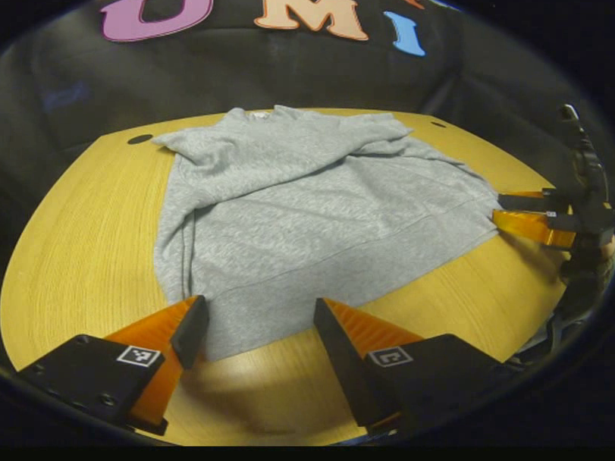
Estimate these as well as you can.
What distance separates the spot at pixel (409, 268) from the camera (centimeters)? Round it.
approximately 17 centimeters

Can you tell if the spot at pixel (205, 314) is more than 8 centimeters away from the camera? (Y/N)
Y

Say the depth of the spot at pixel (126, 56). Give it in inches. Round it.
approximately 11 inches

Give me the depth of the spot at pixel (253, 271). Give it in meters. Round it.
approximately 0.16 meters

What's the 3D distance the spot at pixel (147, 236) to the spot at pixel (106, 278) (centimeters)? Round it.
approximately 6 centimeters

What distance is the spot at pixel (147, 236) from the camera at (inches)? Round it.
approximately 7 inches

